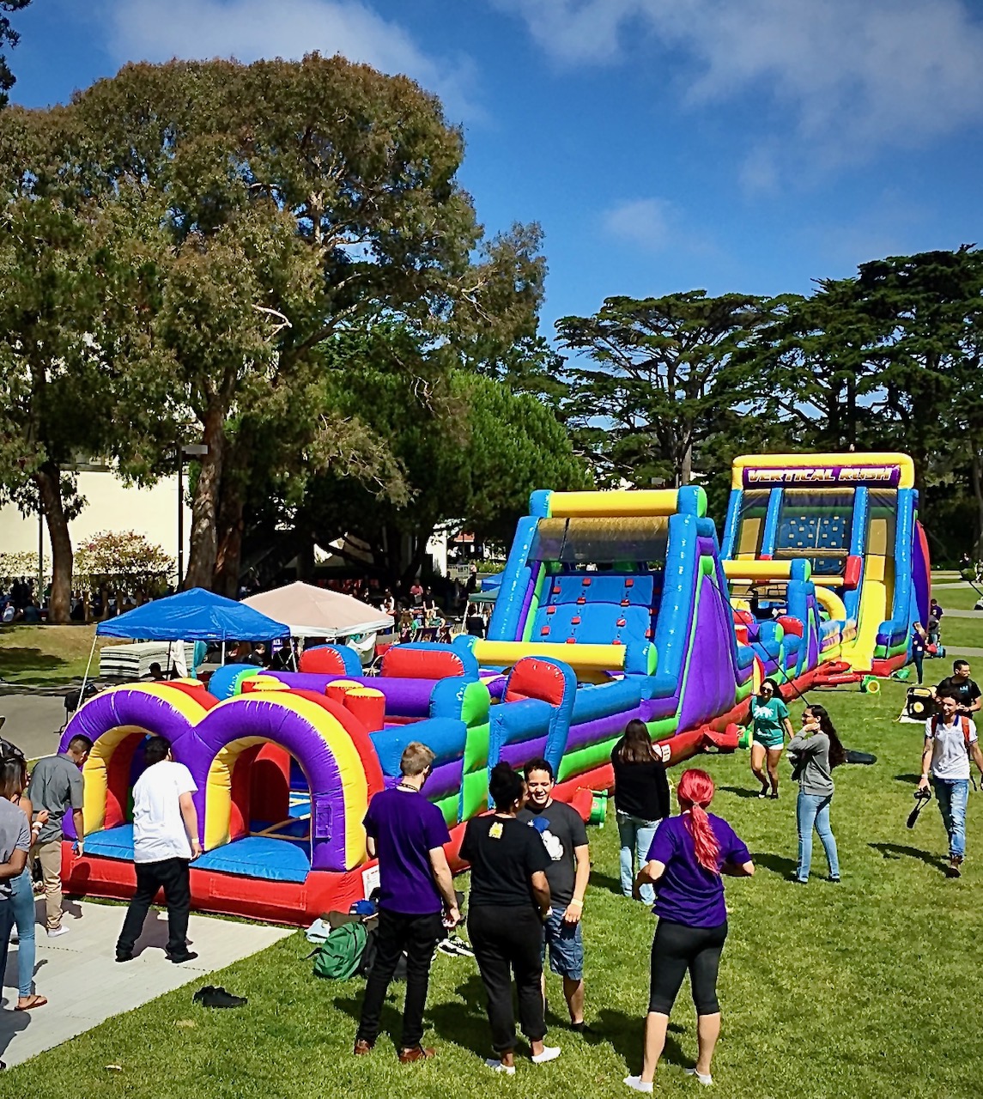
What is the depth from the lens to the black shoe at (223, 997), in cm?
646.1
